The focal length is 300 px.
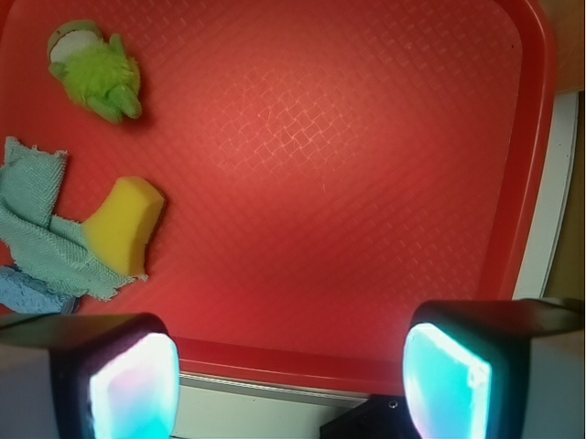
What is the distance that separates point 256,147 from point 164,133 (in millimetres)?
62

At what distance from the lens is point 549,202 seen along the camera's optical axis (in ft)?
0.627

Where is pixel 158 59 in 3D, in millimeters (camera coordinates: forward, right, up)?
(189, -77, 106)

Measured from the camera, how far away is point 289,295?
217 mm

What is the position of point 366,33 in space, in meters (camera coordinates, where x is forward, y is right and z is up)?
(0.182, 0.055, 0.119)

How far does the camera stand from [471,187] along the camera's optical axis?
0.195 metres

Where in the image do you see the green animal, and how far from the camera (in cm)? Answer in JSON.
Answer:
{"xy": [96, 78], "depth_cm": 16.6}

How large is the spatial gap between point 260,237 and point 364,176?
0.267 feet

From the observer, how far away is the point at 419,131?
0.628 ft

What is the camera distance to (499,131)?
0.614ft

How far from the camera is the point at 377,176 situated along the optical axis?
0.651ft

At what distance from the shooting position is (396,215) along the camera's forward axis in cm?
20.2

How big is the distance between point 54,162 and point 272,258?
0.540ft

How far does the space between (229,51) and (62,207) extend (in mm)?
160

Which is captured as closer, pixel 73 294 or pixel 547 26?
pixel 547 26

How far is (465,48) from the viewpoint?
0.179 m
